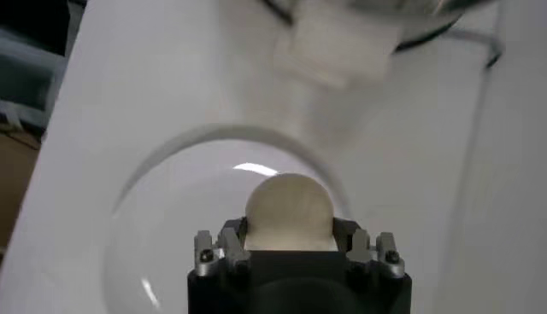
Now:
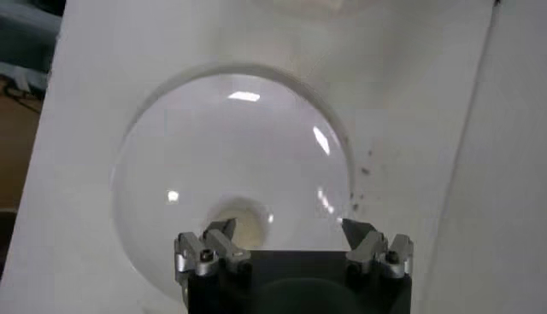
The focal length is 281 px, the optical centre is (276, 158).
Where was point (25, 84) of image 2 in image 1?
[16, 120]
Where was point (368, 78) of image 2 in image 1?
[370, 136]
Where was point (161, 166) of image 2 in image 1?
[157, 229]
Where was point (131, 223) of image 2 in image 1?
[122, 291]
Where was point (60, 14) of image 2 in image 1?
[59, 52]
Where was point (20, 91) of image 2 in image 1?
[10, 126]
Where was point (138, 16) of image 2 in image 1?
[140, 75]
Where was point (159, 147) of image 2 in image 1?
[156, 209]
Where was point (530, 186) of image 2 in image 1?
[532, 243]
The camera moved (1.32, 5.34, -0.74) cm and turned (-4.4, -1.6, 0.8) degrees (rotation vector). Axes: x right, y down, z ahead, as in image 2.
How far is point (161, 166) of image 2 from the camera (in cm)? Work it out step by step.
Match in image 1: (157, 229)
Lens distortion: small
With the camera's turn undone = (157, 229) rotated by (4.4, 1.6, -0.8) degrees = (169, 207)
Disparity in y = 207 - 166 = 41 px
Pixels from centre = 207 - 158 = 49 px
Depth = (focal length · move down - pixels from centre · move ahead) / disparity = (281 · 5.34 - 49 · (-0.74)) / 41 = (1500.54 - (-36.26)) / 41 = 1536.8 / 41 = 37.5 cm
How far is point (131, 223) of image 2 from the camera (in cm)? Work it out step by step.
Match in image 1: (122, 291)
Lens distortion: small
With the camera's turn undone = (122, 291) rotated by (4.4, 1.6, -0.8) degrees = (138, 266)
Disparity in y = 266 - 223 = 43 px
Pixels from centre = 266 - 158 = 108 px
Depth = (focal length · move down - pixels from centre · move ahead) / disparity = (281 · 5.34 - 108 · (-0.74)) / 43 = (1500.54 - (-79.92)) / 43 = 1580.46 / 43 = 36.8 cm
